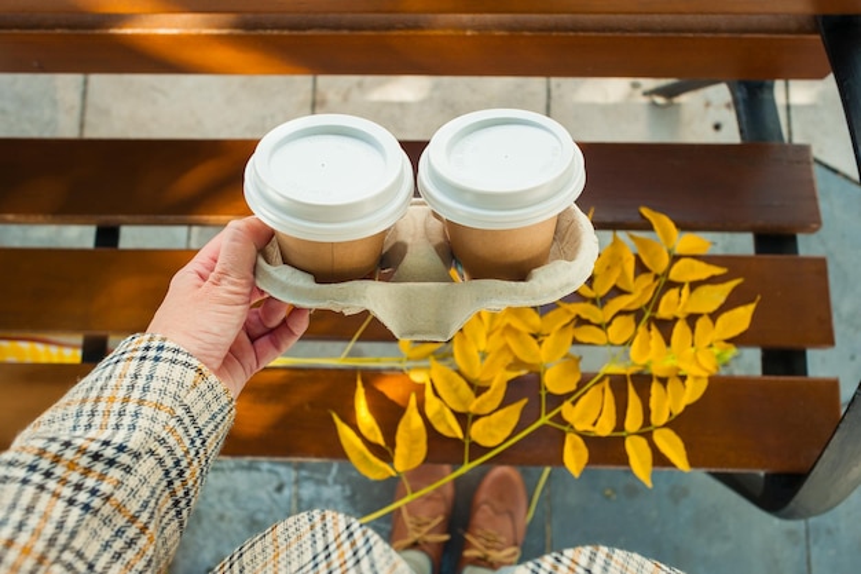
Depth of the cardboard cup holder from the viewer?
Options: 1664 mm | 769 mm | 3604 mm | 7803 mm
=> 769 mm
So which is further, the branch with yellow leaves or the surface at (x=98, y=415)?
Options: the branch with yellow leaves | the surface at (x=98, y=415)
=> the branch with yellow leaves
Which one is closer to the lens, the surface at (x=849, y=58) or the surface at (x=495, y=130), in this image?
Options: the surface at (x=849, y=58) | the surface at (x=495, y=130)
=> the surface at (x=495, y=130)
